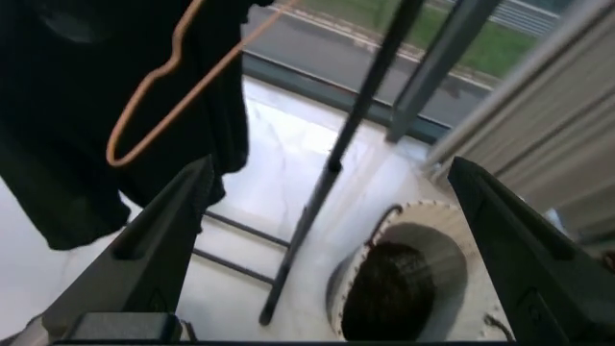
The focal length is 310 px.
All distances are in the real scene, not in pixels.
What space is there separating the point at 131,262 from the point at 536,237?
6.90 inches

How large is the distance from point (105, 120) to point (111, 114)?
0.53 inches

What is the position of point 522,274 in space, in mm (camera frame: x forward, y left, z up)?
(136, -95, -44)

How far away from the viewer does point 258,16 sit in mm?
1324

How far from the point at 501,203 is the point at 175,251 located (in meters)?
0.17

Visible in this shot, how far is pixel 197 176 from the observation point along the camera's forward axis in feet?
0.61

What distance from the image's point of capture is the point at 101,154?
20.24 inches

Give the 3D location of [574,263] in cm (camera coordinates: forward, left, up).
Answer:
(12.3, -10.7, -3.6)

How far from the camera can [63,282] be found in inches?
36.83

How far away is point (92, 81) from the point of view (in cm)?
43.1

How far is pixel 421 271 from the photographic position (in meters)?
1.14

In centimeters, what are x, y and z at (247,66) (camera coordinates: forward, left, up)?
(143.1, 27.8, 49.7)

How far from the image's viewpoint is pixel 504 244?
149mm

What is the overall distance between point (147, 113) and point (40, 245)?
0.77 meters

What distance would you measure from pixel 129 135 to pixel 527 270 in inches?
23.07

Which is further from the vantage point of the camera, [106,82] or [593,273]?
[106,82]

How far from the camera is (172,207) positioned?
160 mm

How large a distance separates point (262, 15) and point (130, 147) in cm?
97.5

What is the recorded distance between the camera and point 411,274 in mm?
1161
